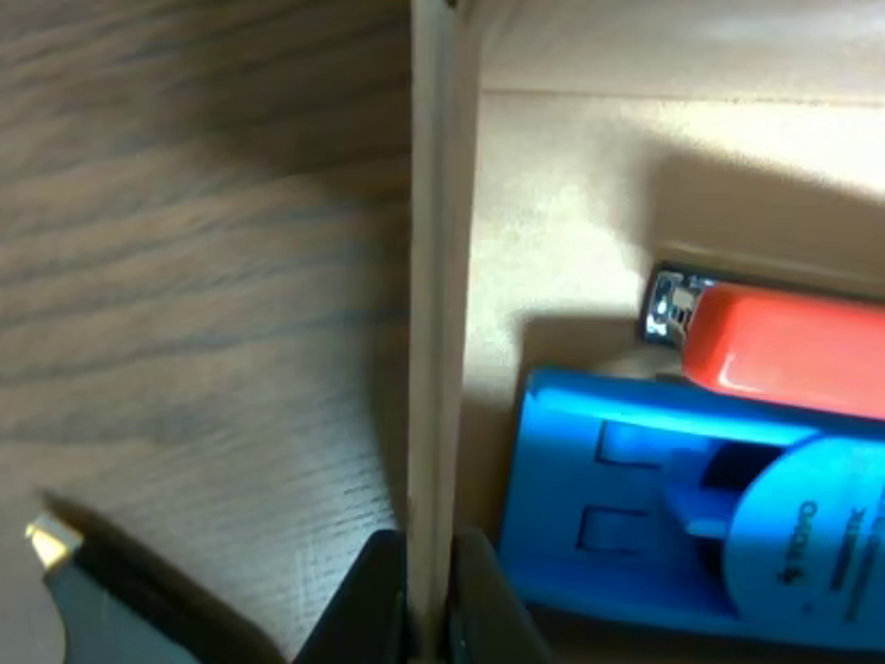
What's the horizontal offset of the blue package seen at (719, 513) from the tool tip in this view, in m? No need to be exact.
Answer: right by 0.06 m
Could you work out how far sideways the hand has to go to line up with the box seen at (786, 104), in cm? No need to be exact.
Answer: right by 8 cm
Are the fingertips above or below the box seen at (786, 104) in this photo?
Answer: below
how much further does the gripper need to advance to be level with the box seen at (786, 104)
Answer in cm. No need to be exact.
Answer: roughly 8 cm
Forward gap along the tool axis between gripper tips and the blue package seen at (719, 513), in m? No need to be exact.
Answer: roughly 0.04 m
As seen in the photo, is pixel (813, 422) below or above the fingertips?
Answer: above
